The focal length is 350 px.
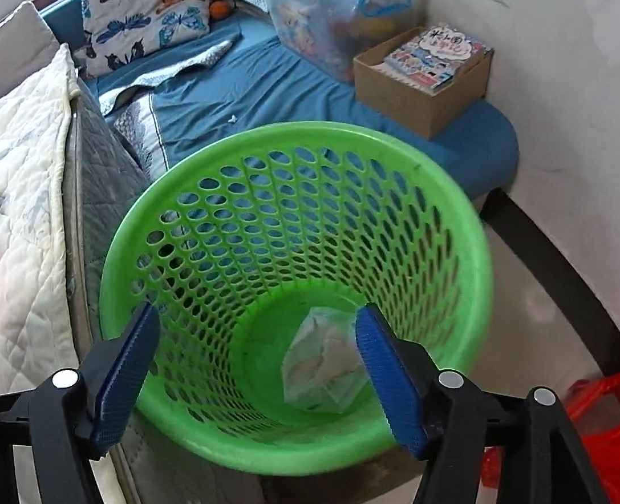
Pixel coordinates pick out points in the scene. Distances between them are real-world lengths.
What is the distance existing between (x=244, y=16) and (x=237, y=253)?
1.233 metres

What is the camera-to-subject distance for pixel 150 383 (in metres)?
0.195

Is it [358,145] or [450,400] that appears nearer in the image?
[450,400]

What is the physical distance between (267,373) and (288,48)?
0.901m

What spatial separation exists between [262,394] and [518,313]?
0.735 metres

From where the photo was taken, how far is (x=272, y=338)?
0.440m

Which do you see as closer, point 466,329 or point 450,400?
point 450,400

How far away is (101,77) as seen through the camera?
1098 millimetres

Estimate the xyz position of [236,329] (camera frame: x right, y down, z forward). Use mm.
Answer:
(-89, 98, 429)

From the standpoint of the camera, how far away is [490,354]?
2.521 feet

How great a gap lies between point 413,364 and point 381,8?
2.605ft

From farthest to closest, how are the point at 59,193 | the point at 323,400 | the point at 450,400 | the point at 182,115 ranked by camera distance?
the point at 182,115
the point at 323,400
the point at 59,193
the point at 450,400

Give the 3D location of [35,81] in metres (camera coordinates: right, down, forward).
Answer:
(-0.454, -0.281, 0.403)

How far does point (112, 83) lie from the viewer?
3.401 ft

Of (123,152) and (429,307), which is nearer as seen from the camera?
(429,307)

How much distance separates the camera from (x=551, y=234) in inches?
28.73

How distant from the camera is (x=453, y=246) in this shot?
0.789 feet

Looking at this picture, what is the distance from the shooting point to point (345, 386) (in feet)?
1.260

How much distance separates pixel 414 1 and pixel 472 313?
2.606 feet

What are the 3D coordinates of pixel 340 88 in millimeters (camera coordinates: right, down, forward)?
(82, -381, 769)

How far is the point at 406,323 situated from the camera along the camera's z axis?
0.344m

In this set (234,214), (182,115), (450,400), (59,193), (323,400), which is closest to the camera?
(450,400)

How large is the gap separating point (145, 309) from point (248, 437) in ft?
0.419
